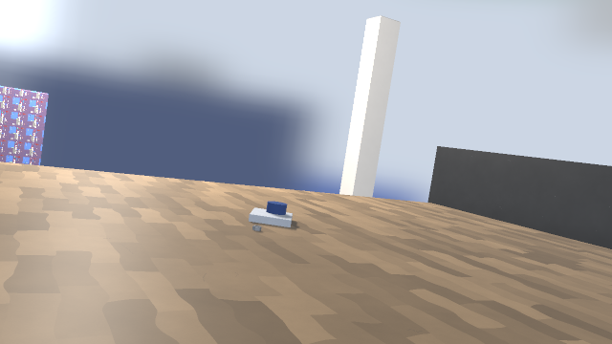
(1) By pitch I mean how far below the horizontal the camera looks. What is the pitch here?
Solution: 3°
